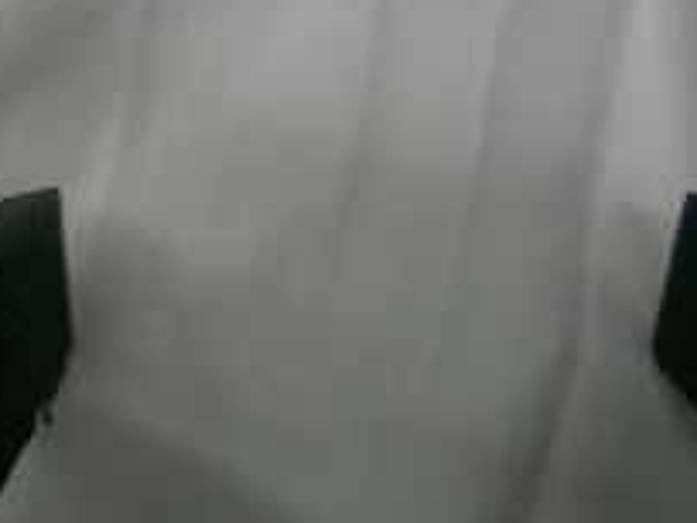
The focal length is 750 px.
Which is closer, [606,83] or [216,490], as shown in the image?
[216,490]

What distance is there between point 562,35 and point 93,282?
10.2 cm

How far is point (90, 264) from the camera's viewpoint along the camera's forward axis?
0.418 ft

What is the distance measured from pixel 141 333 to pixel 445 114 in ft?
0.227

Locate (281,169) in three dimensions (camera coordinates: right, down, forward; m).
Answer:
(-0.013, -0.017, 0.137)

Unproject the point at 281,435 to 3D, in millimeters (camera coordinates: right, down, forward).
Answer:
(-11, 27, 117)

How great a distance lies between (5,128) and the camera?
0.455 ft

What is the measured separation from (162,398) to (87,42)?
0.072 m

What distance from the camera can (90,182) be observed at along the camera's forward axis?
0.450 feet

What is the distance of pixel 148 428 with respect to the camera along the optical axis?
0.121 metres

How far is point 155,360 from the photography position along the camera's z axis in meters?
0.125

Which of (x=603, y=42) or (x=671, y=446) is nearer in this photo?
(x=671, y=446)

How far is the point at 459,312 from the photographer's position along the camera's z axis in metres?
0.132

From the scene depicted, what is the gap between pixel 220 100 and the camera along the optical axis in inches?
5.53

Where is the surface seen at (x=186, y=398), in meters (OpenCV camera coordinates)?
(-0.028, 0.023, 0.128)

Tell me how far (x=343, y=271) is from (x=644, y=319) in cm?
4.9

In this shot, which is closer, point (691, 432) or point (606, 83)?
point (691, 432)

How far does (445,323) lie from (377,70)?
0.051 meters

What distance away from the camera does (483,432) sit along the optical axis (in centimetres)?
11.7

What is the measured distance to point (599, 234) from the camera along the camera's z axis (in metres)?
0.132

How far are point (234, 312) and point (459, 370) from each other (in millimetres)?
40
